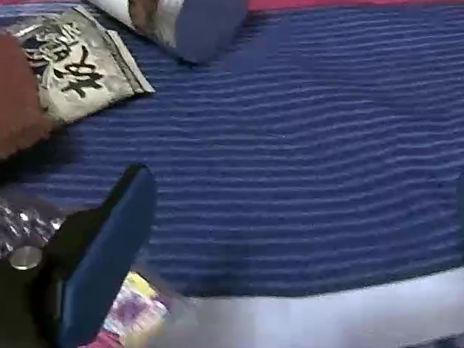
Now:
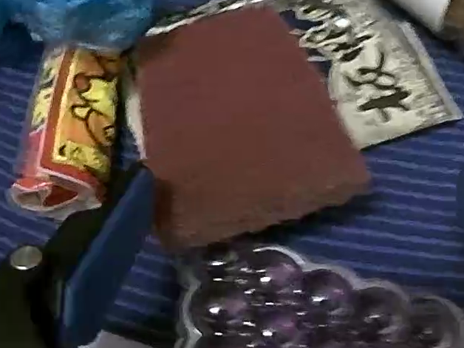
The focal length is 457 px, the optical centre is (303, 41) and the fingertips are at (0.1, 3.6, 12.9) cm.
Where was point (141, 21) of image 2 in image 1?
out of view
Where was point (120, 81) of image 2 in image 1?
out of view
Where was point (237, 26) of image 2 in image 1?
out of view
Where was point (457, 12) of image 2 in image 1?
[138, 12]
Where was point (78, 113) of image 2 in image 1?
out of view
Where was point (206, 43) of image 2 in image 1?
out of view
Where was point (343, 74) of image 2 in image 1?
[53, 70]
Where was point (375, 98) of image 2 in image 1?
[74, 82]
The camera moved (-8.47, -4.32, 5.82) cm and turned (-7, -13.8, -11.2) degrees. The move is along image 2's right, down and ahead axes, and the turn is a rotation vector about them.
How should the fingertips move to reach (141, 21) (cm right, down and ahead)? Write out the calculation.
Match in image 1: out of view, so can't triangulate
Depth by eye ≈ 14.9 cm
Right of the camera ≈ -5.6 cm
Down from the camera ≈ -0.7 cm
From the fingertips = (right, down, depth) - fingertips = (-5.6, -0.7, 14.9) - (0.1, 3.6, 12.9) = (-5.7, -4.3, 2.0) cm
Would closing now pinch that exact spot? no
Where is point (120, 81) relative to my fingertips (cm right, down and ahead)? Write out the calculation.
Match in image 1: out of view, so can't triangulate
Depth by eye ≈ 17.3 cm
Right of the camera ≈ -7.4 cm
Down from the camera ≈ 1.6 cm
From the fingertips = (right, down, depth) - fingertips = (-7.4, 1.6, 17.3) - (0.1, 3.6, 12.9) = (-7.5, -2.0, 4.4) cm
Would closing now pinch that exact spot? no
